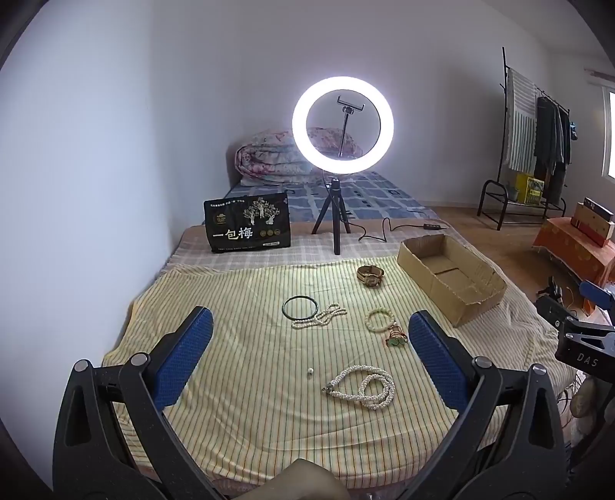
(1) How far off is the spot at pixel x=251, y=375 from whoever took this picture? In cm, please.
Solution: 31.5 cm
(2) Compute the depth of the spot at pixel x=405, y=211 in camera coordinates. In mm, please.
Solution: 977 mm
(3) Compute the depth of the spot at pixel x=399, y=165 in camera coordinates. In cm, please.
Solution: 182.0 cm
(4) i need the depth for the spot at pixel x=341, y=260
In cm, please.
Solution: 60.3 cm
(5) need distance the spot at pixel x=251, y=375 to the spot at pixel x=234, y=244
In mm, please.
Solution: 392 mm
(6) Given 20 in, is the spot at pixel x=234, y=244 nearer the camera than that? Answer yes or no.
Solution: no
